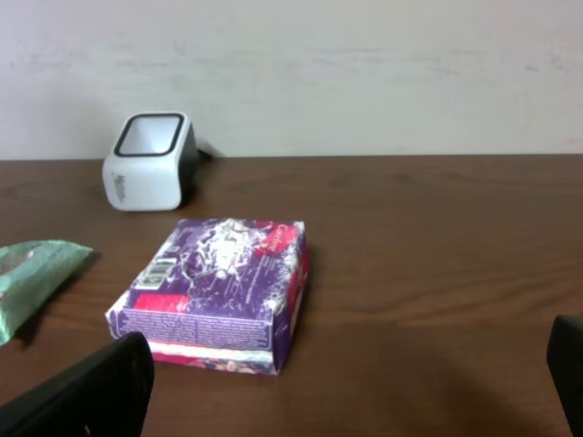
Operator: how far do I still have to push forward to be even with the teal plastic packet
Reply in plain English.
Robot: For the fingertips to be even with the teal plastic packet, the arm must advance 164 millimetres.
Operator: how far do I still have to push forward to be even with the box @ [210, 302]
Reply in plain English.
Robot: For the fingertips to be even with the box, the arm must advance 140 millimetres.
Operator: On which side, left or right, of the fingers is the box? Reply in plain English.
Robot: Relative to the gripper, the box is on the left.
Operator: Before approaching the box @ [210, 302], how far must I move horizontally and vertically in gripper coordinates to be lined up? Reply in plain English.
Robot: The alignment correction needed for the box @ [210, 302] in the gripper's own frame is 86 millimetres to the left and 88 millimetres down.
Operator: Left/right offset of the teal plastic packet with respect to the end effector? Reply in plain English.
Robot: To line the gripper up with the teal plastic packet, it needs to move 251 millimetres to the left.
